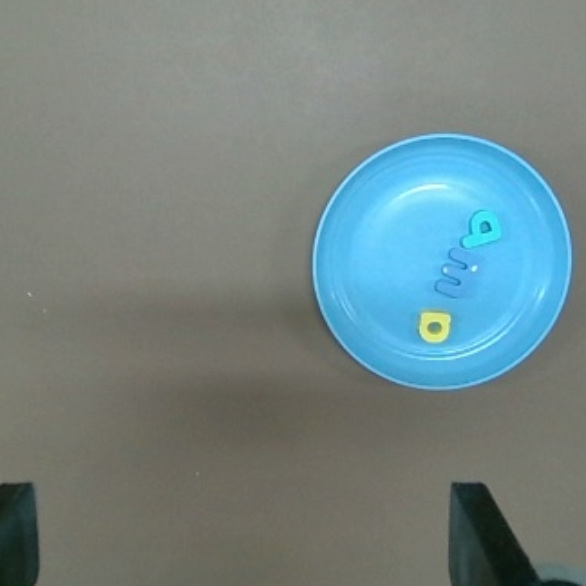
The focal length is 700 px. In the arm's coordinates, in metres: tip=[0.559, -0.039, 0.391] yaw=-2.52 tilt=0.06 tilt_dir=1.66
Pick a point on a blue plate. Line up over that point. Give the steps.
Blue plate: at (377, 288)
Going straight down, the gripper lands at: (291, 242)
Error right in the image ≈ 0.066 m
Error up in the image ≈ -0.036 m
Image right, in the arm's axes = (cos(yaw), sin(yaw)) = (cos(-2.52), sin(-2.52)) = (-0.813, -0.582)
Image up, in the arm's axes = (-sin(yaw), cos(yaw)) = (0.582, -0.813)
Move = error right × image right + error up × image up = 0.066 × (-0.813, -0.582) + (-0.036) × (0.582, -0.813) = (-0.075, -0.009) m
Target = tip + move = (0.559, -0.039) + (-0.075, -0.009) = (0.484, -0.048) m
Distance to move = √((-0.075)² + (-0.009)²) = 0.076 m
Lined up to begin with (within 0.02 m)? 0.076 ≥ 0.02, so no
